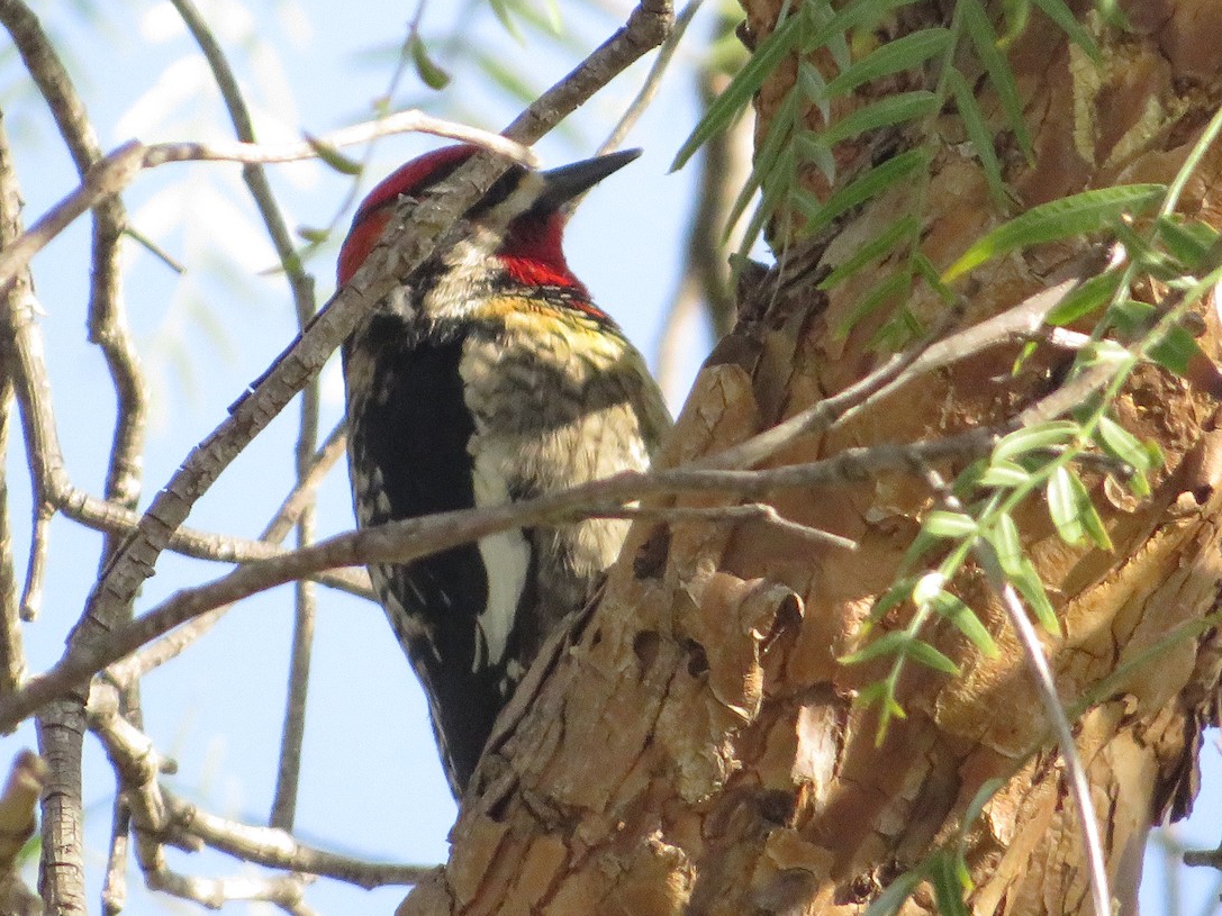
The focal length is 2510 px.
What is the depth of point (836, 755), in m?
0.430
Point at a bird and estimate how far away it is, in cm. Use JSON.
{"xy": [488, 431], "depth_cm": 58.7}
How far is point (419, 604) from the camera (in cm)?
59.6
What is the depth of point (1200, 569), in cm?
42.7
